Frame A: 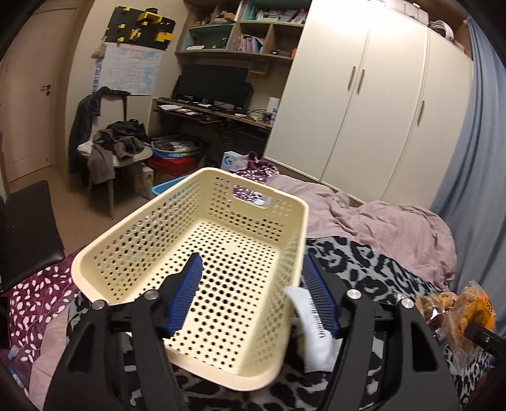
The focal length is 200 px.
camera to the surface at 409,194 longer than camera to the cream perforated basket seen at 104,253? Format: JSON {"estimate": true}
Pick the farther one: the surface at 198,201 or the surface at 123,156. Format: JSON {"estimate": "surface at 123,156"}
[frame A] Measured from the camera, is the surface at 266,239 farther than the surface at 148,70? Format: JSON {"estimate": false}
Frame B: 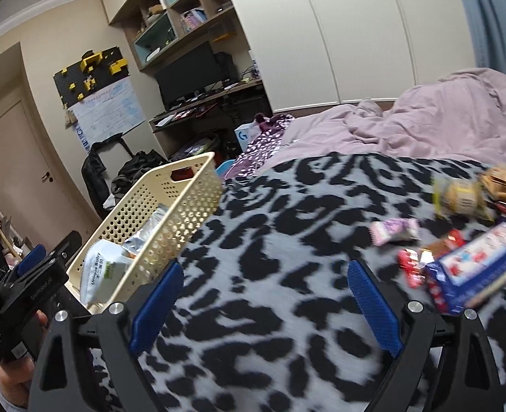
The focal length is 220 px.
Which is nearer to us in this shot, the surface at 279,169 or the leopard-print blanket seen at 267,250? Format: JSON {"estimate": "leopard-print blanket seen at 267,250"}
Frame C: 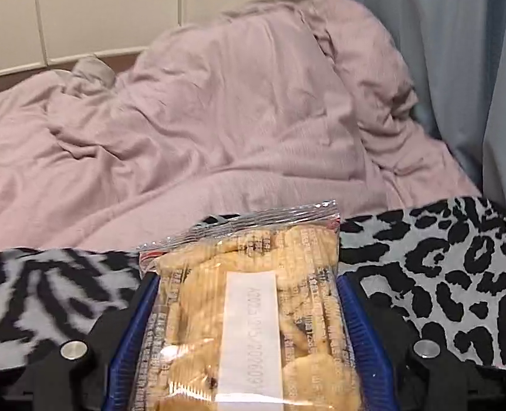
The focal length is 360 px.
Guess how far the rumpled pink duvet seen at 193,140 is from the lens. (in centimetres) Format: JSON {"estimate_cm": 65.1}
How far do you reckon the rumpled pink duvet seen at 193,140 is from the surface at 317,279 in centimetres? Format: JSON {"estimate_cm": 57.5}
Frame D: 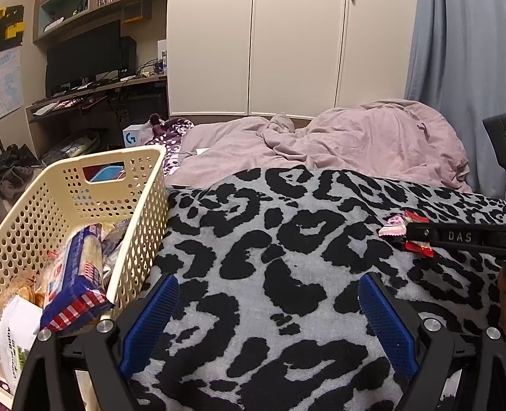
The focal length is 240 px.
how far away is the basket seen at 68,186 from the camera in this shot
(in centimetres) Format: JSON {"estimate_cm": 27.1}
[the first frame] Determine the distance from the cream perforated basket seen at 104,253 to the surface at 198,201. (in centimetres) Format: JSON {"estimate_cm": 21.0}
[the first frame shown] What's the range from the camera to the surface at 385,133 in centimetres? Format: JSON {"estimate_cm": 95.1}
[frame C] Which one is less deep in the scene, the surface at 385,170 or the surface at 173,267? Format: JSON {"estimate": "surface at 173,267"}
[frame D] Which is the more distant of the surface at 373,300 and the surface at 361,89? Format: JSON {"estimate": "surface at 361,89"}
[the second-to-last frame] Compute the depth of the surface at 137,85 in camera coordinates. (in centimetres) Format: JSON {"estimate_cm": 76.7}
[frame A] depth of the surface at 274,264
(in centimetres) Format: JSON {"estimate_cm": 32.6}
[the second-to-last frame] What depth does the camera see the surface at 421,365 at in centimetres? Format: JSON {"estimate_cm": 7.1}
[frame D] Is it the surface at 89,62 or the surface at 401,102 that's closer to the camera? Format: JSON {"estimate": "surface at 401,102"}
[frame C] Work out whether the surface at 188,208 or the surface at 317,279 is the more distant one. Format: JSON {"estimate": "surface at 188,208"}
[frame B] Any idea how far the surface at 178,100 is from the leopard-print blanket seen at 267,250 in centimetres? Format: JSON {"estimate_cm": 232.7}
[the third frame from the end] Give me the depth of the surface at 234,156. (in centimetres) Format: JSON {"estimate_cm": 161.4}
